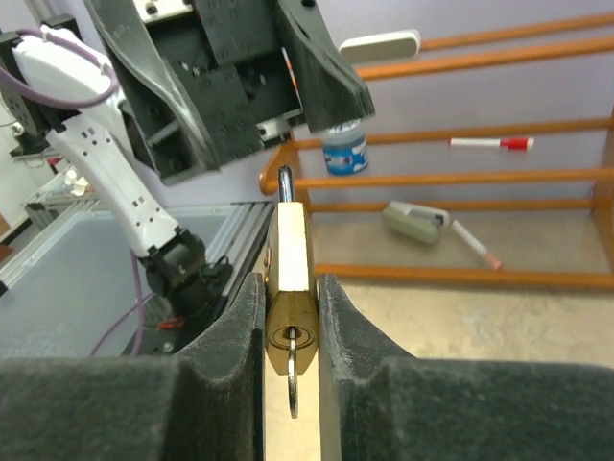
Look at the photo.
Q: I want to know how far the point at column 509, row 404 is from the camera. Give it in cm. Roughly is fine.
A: 3 cm, roughly.
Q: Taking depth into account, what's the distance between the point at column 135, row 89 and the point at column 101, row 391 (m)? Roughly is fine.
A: Just about 0.20 m.
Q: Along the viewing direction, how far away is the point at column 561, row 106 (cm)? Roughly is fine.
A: Maybe 62 cm.
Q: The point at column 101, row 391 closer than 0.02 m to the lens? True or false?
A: false
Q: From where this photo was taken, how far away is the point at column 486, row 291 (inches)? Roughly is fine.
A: Close to 23 in.
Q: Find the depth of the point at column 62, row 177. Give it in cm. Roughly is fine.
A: Close to 137 cm.
